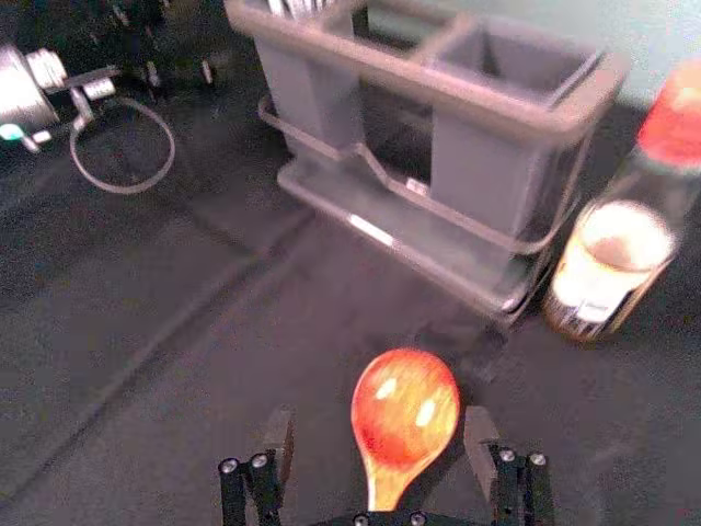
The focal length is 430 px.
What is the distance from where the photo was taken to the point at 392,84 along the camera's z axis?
21.9 centimetres

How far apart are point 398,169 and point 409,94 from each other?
0.676 feet

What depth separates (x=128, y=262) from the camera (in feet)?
1.24

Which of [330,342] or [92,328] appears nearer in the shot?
[330,342]

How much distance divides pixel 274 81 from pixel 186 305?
18.5 centimetres

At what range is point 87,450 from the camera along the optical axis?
0.29 metres

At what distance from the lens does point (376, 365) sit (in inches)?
10.59

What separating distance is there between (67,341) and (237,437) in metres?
0.17

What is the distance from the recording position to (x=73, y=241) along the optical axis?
400 millimetres

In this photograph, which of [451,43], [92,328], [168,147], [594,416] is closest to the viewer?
[451,43]

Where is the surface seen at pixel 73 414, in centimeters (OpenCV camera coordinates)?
(-19.5, 10.6, 30.1)

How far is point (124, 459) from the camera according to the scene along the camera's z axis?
28.0 cm

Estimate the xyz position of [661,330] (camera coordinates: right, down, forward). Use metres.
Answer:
(0.209, 0.045, 0.287)

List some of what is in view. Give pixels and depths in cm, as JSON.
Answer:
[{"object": "spoon", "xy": [404, 408], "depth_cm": 25.2}]

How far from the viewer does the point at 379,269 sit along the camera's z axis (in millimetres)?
344

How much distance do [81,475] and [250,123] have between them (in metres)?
0.36

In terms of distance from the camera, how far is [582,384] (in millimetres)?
274

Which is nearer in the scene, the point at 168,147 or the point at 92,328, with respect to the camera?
the point at 92,328
